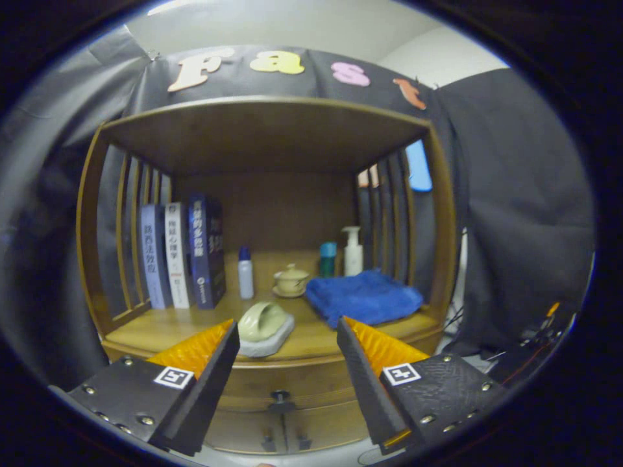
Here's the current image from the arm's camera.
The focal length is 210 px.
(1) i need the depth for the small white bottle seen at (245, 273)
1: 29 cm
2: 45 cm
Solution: 2
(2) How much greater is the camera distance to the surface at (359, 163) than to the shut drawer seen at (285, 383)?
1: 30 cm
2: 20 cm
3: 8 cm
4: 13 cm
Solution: 1
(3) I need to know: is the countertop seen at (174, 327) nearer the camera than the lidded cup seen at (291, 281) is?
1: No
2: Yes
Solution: 2
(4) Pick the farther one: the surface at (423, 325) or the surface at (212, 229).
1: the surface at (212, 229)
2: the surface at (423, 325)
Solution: 1
